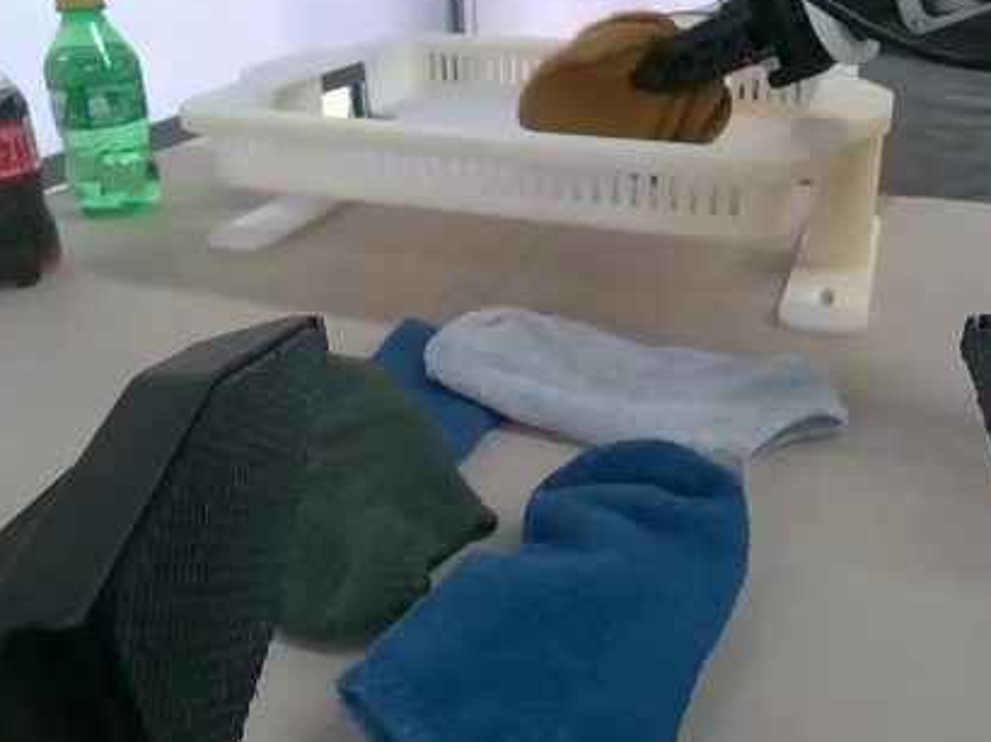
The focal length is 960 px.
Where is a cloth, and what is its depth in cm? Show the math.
Pixel: (523, 697)
Endpoints: (419, 606), (688, 700)
Span in the image = sqrt((688 - 419)**2 + (700 - 606)**2) = 285 px
Actual span ~ 7.8 cm
Depth = focal length * actual span / span in the image = 960 * 7.8 / 285 = 26.3 cm
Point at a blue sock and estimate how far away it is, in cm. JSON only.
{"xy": [458, 416], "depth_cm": 39.7}
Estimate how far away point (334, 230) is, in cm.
61.8
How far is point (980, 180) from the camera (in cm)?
89.2
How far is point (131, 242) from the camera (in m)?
0.616
